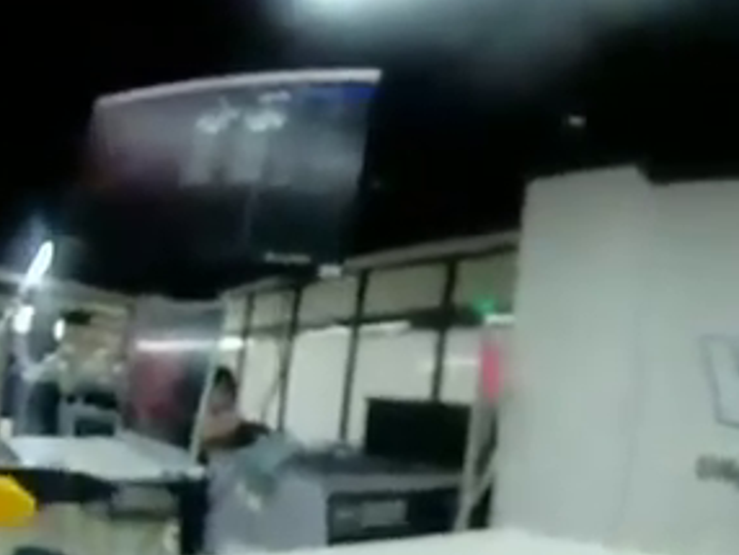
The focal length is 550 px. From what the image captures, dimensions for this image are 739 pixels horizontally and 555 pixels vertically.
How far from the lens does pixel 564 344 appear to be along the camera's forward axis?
288.2cm

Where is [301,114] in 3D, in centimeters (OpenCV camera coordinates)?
(-11.8, -26.5, 86.0)

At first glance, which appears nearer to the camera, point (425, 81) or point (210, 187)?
point (210, 187)

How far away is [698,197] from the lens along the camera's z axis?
2.73m

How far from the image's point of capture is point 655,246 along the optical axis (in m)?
2.83

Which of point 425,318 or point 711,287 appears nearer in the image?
point 711,287

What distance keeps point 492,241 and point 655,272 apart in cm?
150.4

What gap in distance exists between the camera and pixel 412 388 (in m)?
4.37

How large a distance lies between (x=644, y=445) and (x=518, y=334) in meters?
0.97

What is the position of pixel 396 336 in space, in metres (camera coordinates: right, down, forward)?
(0.232, 0.505, 4.652)

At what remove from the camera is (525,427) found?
2863 mm

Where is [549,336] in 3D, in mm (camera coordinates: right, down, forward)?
(1003, 320, 2954)

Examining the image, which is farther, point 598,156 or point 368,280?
point 368,280

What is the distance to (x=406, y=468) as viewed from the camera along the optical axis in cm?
276.0

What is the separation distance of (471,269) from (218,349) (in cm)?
368.8

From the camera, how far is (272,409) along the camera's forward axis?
5517mm

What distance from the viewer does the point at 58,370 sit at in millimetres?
4081

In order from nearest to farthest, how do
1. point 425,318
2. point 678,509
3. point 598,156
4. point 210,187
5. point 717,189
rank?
point 210,187, point 678,509, point 717,189, point 598,156, point 425,318

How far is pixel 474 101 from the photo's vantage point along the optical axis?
2.98 m

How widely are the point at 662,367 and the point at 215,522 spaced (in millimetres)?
2516

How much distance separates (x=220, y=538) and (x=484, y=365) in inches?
67.37

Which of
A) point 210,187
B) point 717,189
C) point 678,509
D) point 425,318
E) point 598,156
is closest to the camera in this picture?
point 210,187

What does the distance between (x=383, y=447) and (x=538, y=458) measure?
145.1 cm
